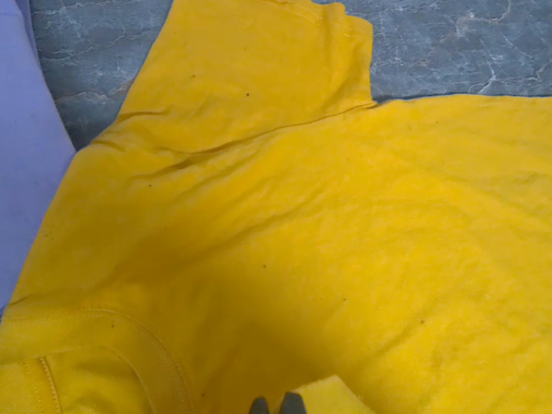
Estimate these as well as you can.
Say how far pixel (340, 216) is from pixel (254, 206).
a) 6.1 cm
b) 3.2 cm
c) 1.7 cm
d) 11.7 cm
a
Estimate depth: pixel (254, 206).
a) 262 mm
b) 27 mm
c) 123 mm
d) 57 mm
a
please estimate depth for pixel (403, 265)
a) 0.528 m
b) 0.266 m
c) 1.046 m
b
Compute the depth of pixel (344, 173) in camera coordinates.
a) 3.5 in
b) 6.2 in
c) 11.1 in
c
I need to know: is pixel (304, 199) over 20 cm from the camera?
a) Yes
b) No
a
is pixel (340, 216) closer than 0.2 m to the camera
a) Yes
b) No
b
